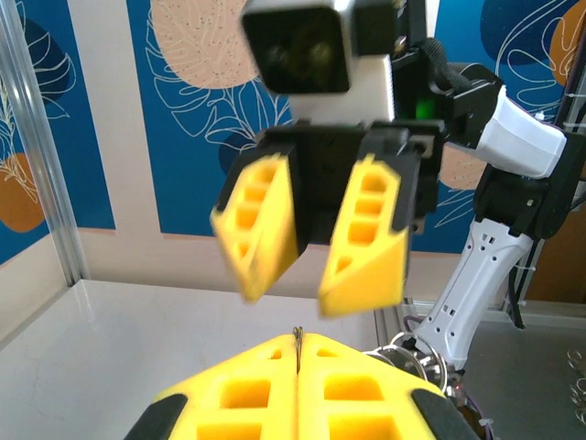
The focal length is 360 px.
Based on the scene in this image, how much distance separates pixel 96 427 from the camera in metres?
0.535

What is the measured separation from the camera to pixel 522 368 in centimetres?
64.7

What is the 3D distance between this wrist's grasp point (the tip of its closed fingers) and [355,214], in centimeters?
6.2

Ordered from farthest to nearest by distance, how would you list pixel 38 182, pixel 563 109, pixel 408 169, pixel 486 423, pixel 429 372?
pixel 38 182 > pixel 563 109 > pixel 486 423 > pixel 429 372 > pixel 408 169

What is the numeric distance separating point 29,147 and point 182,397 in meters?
0.873

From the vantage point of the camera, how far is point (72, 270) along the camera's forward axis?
878mm

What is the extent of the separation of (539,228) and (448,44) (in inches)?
14.22

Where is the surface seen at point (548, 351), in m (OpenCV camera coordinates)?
(0.488, 0.252, 0.681)

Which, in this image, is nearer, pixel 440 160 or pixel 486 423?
pixel 440 160

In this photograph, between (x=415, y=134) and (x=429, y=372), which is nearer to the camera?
(x=415, y=134)

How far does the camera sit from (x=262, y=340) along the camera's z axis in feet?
2.300

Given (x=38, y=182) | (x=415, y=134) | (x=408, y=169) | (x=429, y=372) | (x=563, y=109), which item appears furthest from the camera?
(x=38, y=182)

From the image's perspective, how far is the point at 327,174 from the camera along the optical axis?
181mm

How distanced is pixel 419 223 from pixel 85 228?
2.849 ft

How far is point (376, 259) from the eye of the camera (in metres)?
0.123

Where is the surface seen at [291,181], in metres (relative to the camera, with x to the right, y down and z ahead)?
(-0.001, -0.018, 0.173)

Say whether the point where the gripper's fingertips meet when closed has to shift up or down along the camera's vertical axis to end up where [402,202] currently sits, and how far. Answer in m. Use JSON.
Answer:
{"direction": "up", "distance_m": 0.041}

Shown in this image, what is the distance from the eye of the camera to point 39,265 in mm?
795

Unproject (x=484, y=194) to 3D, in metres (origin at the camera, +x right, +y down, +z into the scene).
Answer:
(0.235, -0.030, 0.439)

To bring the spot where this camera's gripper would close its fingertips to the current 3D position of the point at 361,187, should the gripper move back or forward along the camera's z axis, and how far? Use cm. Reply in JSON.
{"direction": "forward", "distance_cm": 5.2}

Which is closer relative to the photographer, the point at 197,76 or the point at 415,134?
the point at 415,134

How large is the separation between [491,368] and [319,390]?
721 millimetres

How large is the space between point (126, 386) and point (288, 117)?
1.811 ft

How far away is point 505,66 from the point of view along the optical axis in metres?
0.609

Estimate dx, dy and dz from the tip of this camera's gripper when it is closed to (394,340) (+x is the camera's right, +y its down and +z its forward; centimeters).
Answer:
(15.3, 15.0, 45.6)

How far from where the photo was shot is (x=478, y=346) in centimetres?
69.4

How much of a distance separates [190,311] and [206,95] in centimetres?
44.7
